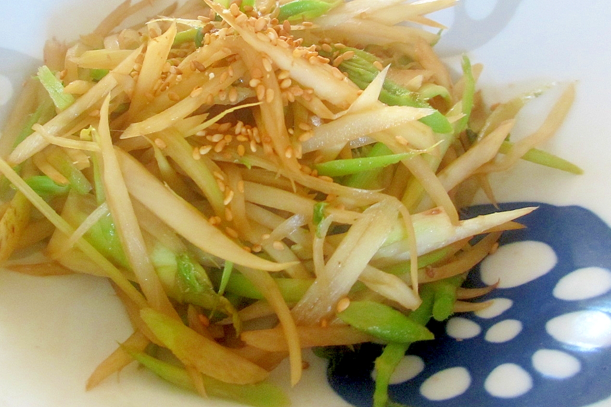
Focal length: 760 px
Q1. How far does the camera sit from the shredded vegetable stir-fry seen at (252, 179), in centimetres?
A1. 19.1cm

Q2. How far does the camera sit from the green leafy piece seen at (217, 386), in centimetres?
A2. 17.4cm

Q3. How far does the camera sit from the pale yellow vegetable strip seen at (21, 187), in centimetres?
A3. 18.6cm

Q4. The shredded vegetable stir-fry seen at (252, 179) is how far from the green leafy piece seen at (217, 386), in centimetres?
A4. 5.1cm

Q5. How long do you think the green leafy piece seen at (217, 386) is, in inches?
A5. 1.5in

